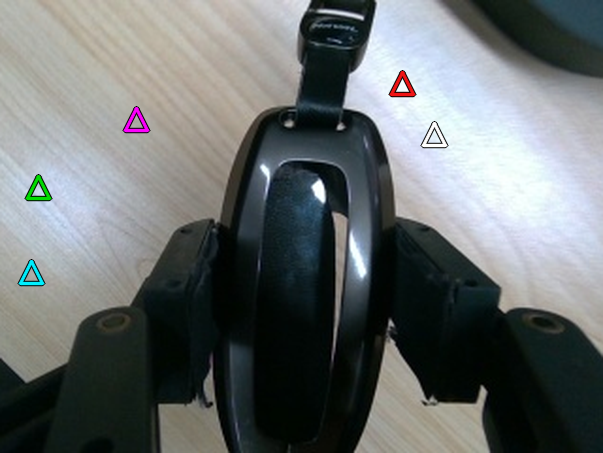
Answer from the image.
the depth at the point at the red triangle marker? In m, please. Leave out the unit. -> 0.181
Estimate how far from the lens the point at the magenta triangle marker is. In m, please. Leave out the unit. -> 0.185
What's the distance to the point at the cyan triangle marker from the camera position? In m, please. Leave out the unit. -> 0.198
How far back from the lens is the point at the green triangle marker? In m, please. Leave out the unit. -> 0.191
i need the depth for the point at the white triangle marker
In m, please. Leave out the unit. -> 0.185
